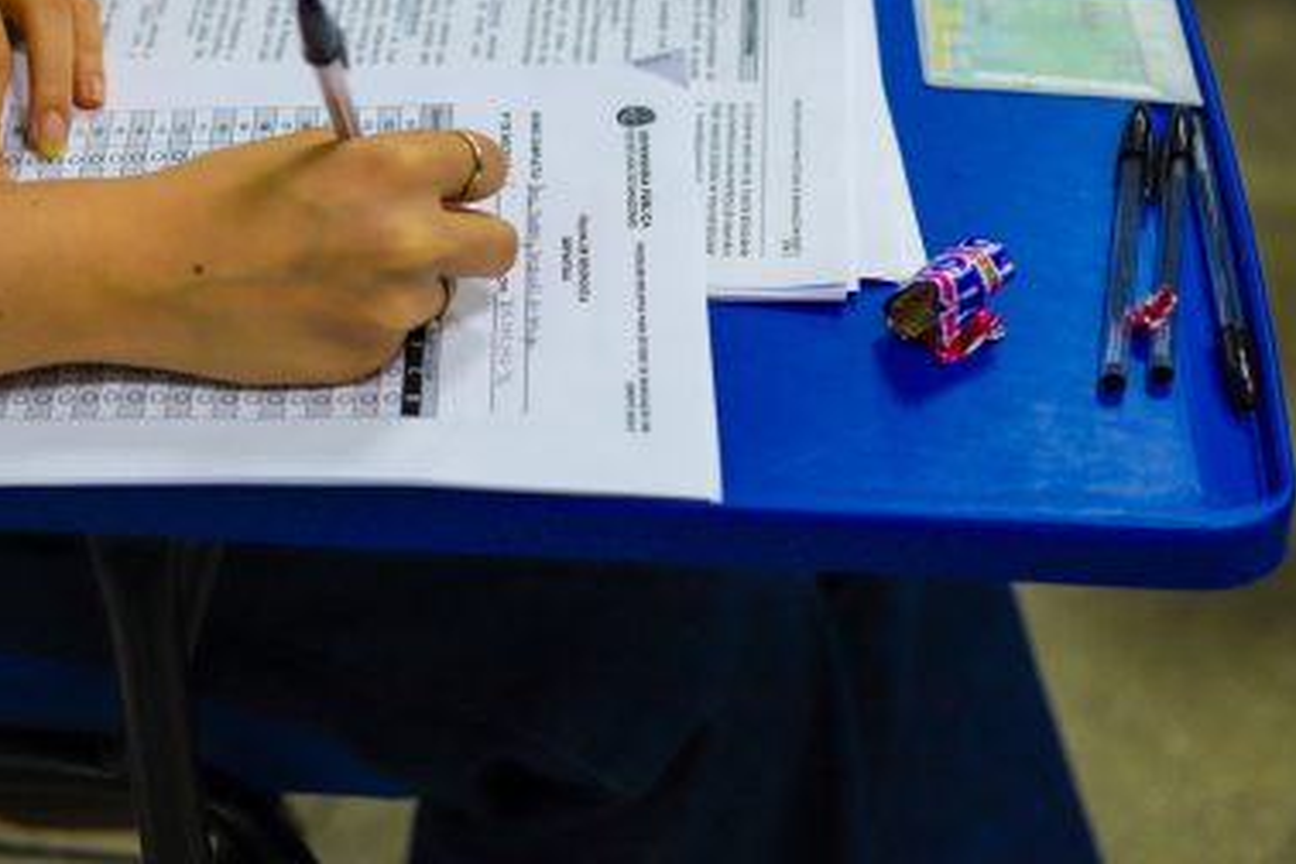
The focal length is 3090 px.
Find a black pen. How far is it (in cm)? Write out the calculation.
Pixel: (1222, 282)
Opposite edges: (1191, 114), (1246, 409)
Size in the image = sqrt((1246 - 1191)**2 + (409 - 114)**2) = 300 px
Physical size ~ 8.5 cm
Depth = focal length * physical size / size in the image = 3090 * 8.5 / 300 = 87.5 cm
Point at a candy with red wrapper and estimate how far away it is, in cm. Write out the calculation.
Pixel: (954, 300)
Opposite edges: (900, 337), (1006, 252)
Size in the image = sqrt((1006 - 900)**2 + (337 - 252)**2) = 136 px
Physical size ~ 3.9 cm
Depth = focal length * physical size / size in the image = 3090 * 3.9 / 136 = 88.6 cm
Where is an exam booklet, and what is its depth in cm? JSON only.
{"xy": [426, 409], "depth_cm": 85.3}
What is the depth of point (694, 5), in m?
1.00
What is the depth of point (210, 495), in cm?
83.8
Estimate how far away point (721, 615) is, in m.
1.02
